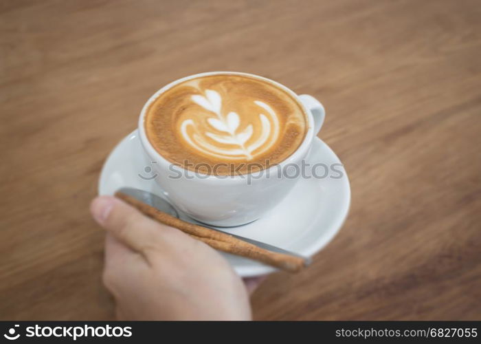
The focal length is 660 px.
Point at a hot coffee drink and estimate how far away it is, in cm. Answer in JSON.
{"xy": [226, 124], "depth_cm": 40.4}
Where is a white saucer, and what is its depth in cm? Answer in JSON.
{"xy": [277, 225], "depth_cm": 41.0}
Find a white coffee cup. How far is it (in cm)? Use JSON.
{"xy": [231, 188], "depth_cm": 36.8}
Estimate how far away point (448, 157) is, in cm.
48.5
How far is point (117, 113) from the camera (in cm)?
49.9
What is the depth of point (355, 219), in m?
0.446
